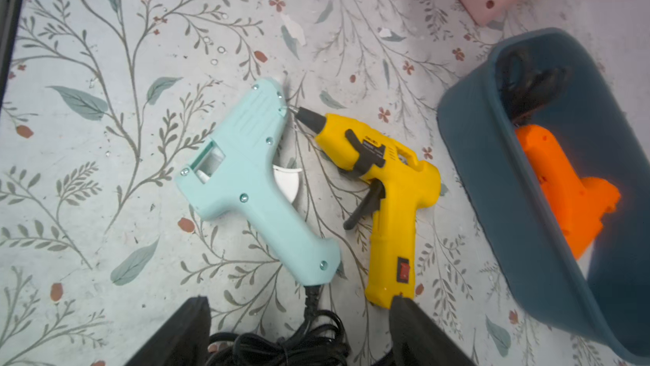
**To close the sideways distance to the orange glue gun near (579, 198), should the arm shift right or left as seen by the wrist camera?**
right

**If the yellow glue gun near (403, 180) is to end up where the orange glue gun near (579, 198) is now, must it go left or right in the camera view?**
right

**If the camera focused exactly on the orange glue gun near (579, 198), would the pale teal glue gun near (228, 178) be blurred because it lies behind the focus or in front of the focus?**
in front of the focus

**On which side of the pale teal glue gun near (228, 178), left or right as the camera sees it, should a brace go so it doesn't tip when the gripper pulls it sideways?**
right

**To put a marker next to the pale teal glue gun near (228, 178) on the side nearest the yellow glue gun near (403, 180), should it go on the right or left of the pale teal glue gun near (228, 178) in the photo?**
right

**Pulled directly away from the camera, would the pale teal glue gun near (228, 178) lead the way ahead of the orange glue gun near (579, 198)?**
no

